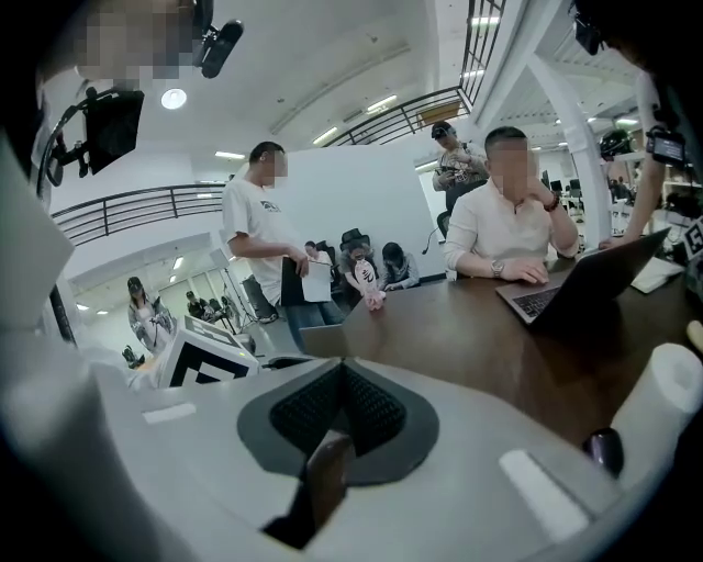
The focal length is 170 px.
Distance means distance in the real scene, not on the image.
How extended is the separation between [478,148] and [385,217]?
1.462 meters

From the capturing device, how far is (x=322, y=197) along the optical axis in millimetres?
2457

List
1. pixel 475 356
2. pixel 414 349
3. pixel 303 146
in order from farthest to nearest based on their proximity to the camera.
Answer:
pixel 303 146 > pixel 414 349 > pixel 475 356

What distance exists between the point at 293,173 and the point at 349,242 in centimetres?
157.1

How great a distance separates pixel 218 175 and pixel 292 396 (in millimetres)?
6158

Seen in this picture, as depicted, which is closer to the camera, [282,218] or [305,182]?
[282,218]

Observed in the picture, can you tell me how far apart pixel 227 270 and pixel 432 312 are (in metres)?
3.960

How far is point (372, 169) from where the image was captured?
2.134m

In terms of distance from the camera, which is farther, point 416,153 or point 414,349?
point 416,153

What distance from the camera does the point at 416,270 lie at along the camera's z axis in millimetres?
1640

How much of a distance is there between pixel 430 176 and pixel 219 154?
18.995ft

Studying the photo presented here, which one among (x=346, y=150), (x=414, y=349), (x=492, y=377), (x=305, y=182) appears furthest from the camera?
(x=305, y=182)

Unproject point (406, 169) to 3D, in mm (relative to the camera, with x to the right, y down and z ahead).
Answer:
(806, -1512, 2021)

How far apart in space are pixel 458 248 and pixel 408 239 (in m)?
1.814

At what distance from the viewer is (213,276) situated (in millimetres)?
4347

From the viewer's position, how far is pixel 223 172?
3825mm

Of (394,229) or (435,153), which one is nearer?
(394,229)

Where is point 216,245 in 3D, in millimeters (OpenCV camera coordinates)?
(-3086, -748, 3241)

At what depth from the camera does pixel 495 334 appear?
275 mm

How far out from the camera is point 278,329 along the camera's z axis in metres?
2.860

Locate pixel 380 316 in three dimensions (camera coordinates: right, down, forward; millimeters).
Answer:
(105, 132, 543)

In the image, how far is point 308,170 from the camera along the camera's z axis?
7.839 ft

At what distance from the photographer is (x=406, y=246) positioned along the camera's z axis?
2.335 meters
